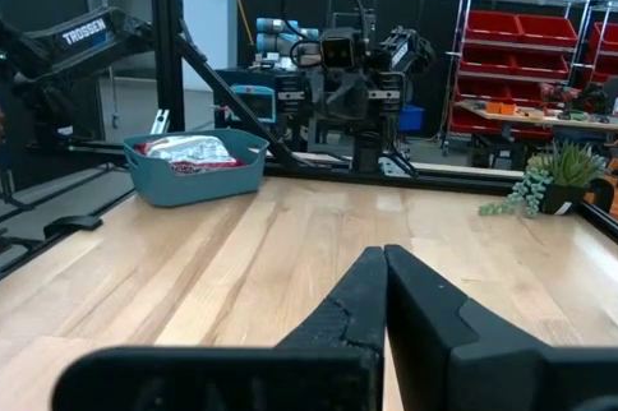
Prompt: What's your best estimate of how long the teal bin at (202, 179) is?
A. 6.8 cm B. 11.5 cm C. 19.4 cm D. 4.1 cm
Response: C. 19.4 cm

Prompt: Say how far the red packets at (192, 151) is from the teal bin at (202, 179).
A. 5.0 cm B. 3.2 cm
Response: A. 5.0 cm

